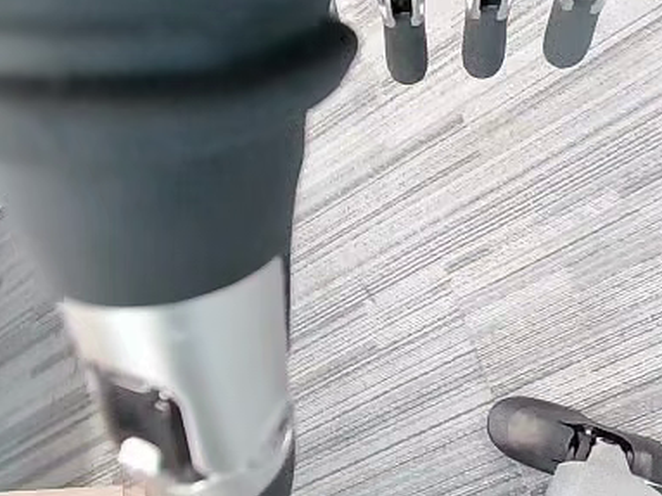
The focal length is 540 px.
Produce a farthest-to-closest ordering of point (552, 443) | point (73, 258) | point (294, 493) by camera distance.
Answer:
point (294, 493) > point (552, 443) > point (73, 258)

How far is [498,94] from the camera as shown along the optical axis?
28.46 inches

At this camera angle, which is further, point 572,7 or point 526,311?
point 526,311

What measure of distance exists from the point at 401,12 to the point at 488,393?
53.5 cm

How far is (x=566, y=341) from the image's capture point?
1.921 ft

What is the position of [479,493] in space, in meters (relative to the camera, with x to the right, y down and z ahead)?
(0.160, 0.263, 0.593)

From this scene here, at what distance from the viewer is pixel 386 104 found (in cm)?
85.2

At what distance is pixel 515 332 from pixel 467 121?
300 mm

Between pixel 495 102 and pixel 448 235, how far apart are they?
19.7 centimetres

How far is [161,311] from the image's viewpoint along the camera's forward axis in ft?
0.220

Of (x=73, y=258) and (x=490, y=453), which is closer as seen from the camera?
(x=73, y=258)

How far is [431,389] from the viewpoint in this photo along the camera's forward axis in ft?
2.147

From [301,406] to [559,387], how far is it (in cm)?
34.2

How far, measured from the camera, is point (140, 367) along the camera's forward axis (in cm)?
7.2

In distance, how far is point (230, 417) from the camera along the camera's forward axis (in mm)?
79

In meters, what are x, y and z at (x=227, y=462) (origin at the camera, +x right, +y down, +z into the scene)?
(-0.015, 0.031, 0.082)

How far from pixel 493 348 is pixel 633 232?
0.201m

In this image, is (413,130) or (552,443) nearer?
(552,443)

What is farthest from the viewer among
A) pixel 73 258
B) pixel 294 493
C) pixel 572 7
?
pixel 294 493

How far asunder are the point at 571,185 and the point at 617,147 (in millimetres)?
67

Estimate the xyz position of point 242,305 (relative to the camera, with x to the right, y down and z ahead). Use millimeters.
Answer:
(-11, 7, 71)

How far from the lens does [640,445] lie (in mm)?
500

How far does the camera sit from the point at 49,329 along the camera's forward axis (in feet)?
3.524
